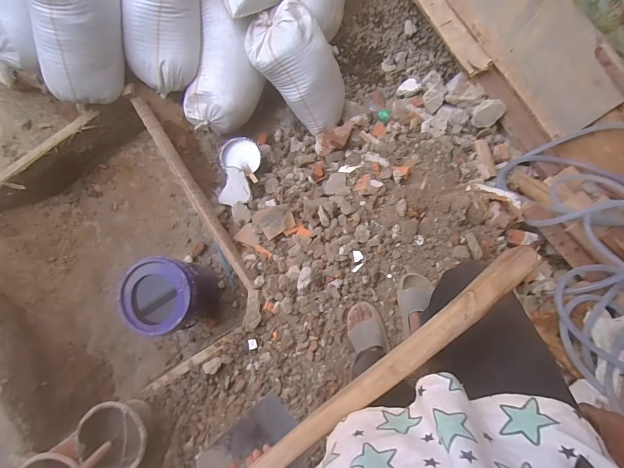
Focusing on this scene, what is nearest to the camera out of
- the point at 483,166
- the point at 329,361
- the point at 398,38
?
the point at 329,361

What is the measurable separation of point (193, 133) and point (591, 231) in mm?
1616

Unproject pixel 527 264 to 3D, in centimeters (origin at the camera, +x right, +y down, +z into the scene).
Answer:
(23.4, 3.3, 36.7)

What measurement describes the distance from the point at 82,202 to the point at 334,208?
1318 millimetres

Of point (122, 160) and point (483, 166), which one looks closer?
point (483, 166)

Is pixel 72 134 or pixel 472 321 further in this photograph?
pixel 72 134

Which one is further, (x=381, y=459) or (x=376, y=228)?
(x=376, y=228)

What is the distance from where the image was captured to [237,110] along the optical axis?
1.471m

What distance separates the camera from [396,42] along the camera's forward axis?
1.593m

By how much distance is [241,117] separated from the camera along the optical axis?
4.980ft

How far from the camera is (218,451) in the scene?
2.322ft

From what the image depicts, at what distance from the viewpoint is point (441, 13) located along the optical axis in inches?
55.77

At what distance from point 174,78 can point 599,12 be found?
155.3 cm

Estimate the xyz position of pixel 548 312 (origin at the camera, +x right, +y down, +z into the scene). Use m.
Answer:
(0.714, 0.237, 1.019)

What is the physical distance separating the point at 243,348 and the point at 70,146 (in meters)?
1.164

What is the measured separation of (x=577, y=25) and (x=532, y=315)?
946mm

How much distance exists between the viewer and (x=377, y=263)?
112.5 cm

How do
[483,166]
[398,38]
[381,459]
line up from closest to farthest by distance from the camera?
[381,459]
[483,166]
[398,38]

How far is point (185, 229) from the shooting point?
1624 millimetres

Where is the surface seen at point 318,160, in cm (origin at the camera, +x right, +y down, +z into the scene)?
(2.7, -30.5, 140.1)

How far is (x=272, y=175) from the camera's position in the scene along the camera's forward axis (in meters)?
1.516

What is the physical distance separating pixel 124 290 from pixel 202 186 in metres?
0.589

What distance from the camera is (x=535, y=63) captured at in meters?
1.276
